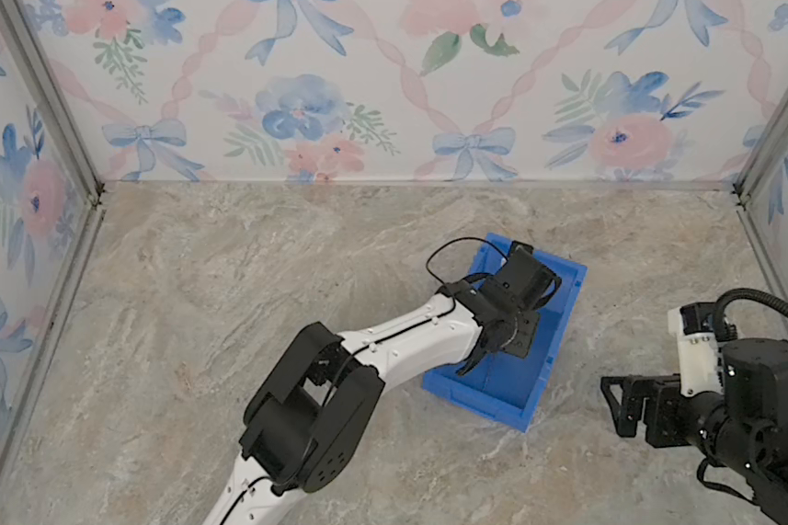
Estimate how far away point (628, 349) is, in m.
1.024
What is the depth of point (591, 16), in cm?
100.8
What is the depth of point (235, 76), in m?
1.089
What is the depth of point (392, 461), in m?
0.914
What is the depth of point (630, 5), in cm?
99.7
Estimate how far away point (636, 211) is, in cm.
119.5
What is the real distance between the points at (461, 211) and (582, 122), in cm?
25.1
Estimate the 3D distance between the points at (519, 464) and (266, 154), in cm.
66.8
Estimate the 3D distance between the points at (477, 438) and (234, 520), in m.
0.406
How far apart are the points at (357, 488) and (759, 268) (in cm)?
74.2
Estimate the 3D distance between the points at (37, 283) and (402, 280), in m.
0.581
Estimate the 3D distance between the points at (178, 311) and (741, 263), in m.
0.909
